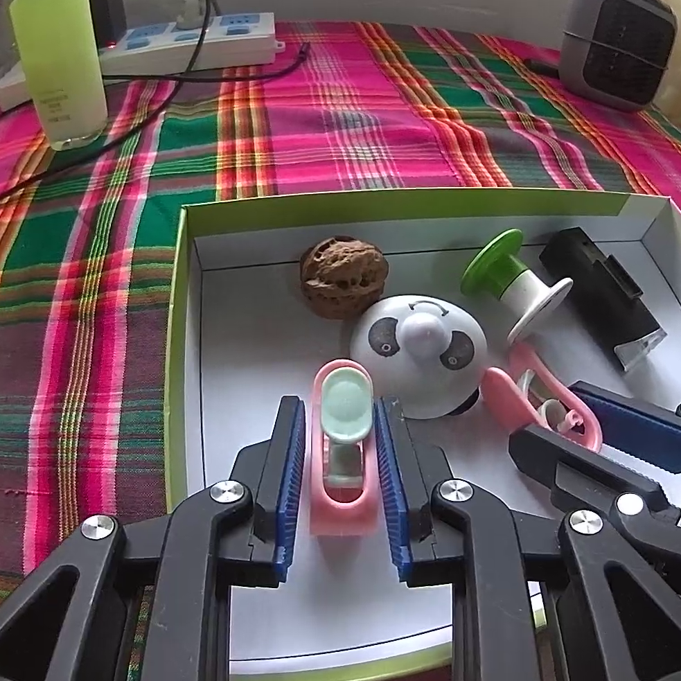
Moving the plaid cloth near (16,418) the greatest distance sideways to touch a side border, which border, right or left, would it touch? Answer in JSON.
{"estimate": "right"}

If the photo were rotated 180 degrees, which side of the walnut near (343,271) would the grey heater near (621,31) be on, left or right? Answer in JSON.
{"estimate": "left"}

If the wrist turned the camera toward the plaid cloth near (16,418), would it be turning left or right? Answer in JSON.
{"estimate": "left"}

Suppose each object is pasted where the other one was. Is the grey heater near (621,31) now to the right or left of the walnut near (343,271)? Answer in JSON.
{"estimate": "left"}

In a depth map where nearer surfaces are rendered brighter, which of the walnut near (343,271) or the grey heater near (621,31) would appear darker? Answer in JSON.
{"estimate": "the grey heater"}

